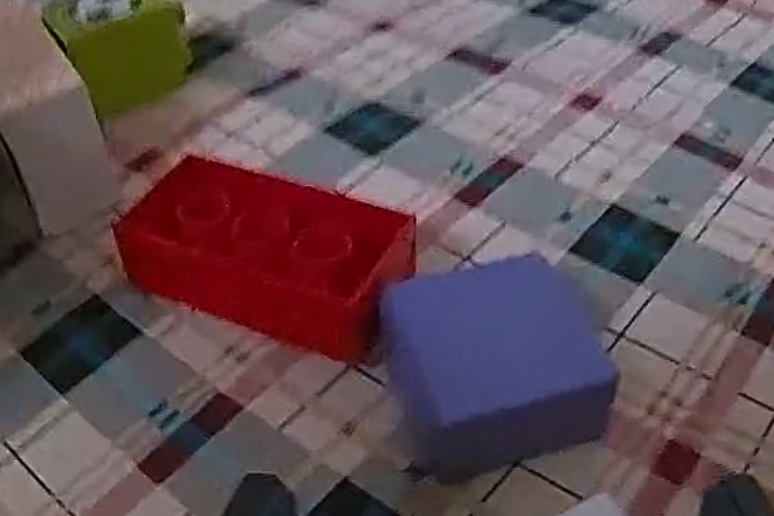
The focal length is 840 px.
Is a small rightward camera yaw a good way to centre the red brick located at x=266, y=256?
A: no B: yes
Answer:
A: no
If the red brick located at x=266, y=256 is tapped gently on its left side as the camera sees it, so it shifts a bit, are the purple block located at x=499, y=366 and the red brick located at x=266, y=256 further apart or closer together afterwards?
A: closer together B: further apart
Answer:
A: closer together
